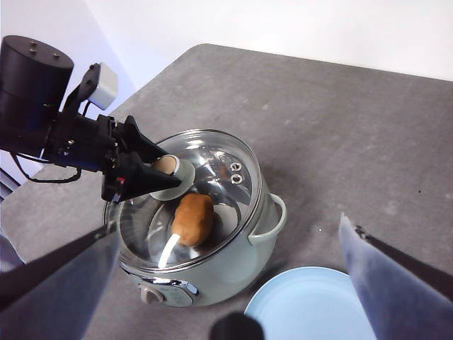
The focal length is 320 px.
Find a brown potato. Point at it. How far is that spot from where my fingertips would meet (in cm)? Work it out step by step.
Where the fingertips would meet: pixel (231, 230), depth ~ 13.4 cm
Brown potato: pixel (192, 218), depth ~ 47.2 cm
Ahead = object depth - fingertip depth = 47.2 - 13.4 = 33.8 cm
Right of the fingertips ~ -5.9 cm
Down from the fingertips ~ 4.7 cm
Distance = sqrt(ahead**2 + right**2 + down**2) = sqrt(33.8**2 + (-5.9)**2 + 4.7**2) = 34.6 cm
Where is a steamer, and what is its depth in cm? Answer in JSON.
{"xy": [212, 280], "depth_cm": 41.5}
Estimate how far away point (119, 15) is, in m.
1.275
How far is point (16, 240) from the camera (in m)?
0.684
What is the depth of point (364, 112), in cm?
65.2
